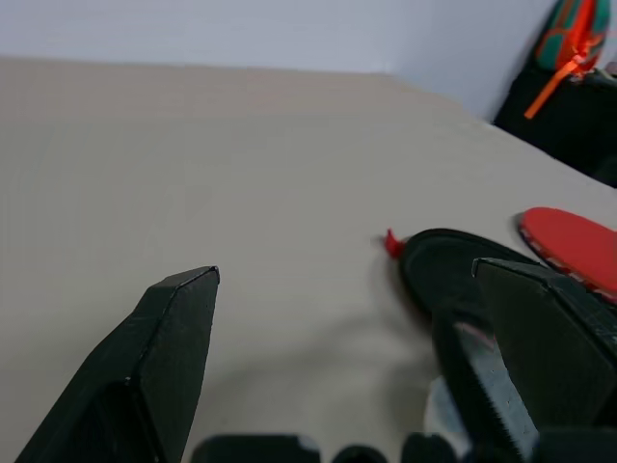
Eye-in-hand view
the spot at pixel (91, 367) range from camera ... 6.1 centimeters
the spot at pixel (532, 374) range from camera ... 7.9 centimeters
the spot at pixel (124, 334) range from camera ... 6.6 centimeters
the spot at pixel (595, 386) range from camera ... 6.2 centimeters
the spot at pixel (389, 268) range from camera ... 30.0 centimeters
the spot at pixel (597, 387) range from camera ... 6.2 centimeters
